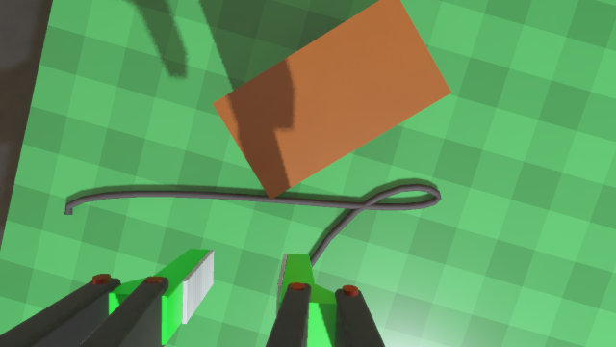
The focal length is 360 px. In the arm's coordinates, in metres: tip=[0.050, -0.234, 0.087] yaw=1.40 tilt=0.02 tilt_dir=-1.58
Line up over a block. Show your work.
Block: pixel (332, 97)
Spot straight below the gripper: (272, 222)
Offset right in the picture ≈ 0.030 m
Offset up in the picture ≈ 0.071 m
Picture right, in the arm's axes = (cos(yaw), sin(yaw)) = (cos(1.40), sin(1.40)) = (0.170, 0.985)
Picture up, in the arm's axes = (-sin(yaw), cos(yaw)) = (-0.985, 0.170)
Move = offset right × picture right + offset up × picture up = 0.030 × (0.170, 0.985) + 0.071 × (-0.985, 0.170) = (-0.065, 0.042) m
Target = tip + move = (0.050, -0.234) + (-0.065, 0.042) = (-0.015, -0.192) m
Length of the move = √((-0.065)² + 0.042²) = 0.077 m
Lined up to begin with (within 0.02 m)? 0.077 ≥ 0.02, so no
